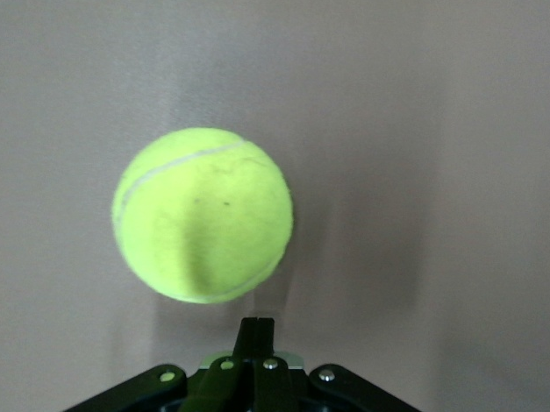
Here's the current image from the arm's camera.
What's the front-to-back distance from the ball seen at (203, 215) to the spot at pixel (284, 312), relative to the camera? A rough figure will do.

~6 centimeters

What's the depth to the table seen at (433, 126)? A rough figure will do.

~17 centimeters

Find the distance between the spot at pixel (118, 98) and the camera. A rough figure will do.

~16 centimeters

